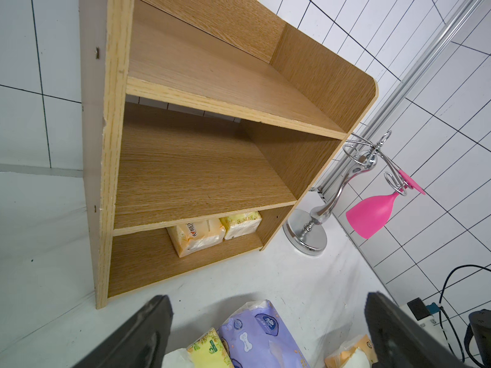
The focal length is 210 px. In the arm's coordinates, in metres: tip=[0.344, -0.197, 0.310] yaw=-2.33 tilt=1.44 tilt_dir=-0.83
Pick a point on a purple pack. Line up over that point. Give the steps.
Purple pack: pixel (257, 339)
Where the gripper would land: below the picture
Gap right in the picture ≈ 0.114 m
Gap up in the picture ≈ 0.079 m
Picture right, in the arm's axes = (cos(yaw), sin(yaw)) = (cos(-2.33), sin(-2.33)) = (-0.688, -0.725)
Picture up, in the arm's axes = (-sin(yaw), cos(yaw)) = (0.725, -0.688)
Move = gap right × picture right + gap up × picture up = 0.114 × (-0.688, -0.725) + 0.079 × (0.725, -0.688) = (-0.021, -0.137) m
Target = tip + move = (0.344, -0.197) + (-0.021, -0.137) = (0.323, -0.334) m
Length of the move = √((-0.021)² + (-0.137)²) = 0.139 m
Lined up before moving (within 0.02 m)? 0.139 ≥ 0.02, so no
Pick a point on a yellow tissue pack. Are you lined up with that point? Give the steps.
Yellow tissue pack: pixel (208, 354)
Where the gripper would land: below the picture
Gap right in the picture ≈ 0.045 m
Gap up in the picture ≈ 0.053 m
Picture right, in the arm's axes = (cos(yaw), sin(yaw)) = (cos(-2.33), sin(-2.33)) = (-0.688, -0.725)
Picture up, in the arm's axes = (-sin(yaw), cos(yaw)) = (0.725, -0.688)
Move = gap right × picture right + gap up × picture up = 0.045 × (-0.688, -0.725) + 0.053 × (0.725, -0.688) = (0.007, -0.069) m
Target = tip + move = (0.344, -0.197) + (0.007, -0.069) = (0.351, -0.266) m
Length of the move = √(0.007² + (-0.069)²) = 0.069 m
Lined up (within 0.02 m)? 0.069 ≥ 0.02, so no
